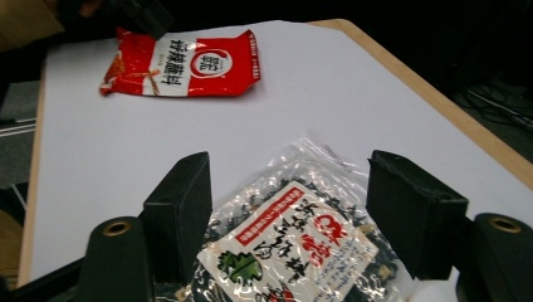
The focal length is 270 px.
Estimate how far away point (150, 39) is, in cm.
42.3
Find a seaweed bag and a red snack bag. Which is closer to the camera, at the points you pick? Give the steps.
Seaweed bag: pixel (297, 248), depth ≈ 22.7 cm
Red snack bag: pixel (165, 67), depth ≈ 39.7 cm
Depths: 22.7 < 39.7
Closer to the camera: seaweed bag
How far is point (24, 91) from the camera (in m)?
1.290
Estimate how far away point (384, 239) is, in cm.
24.8
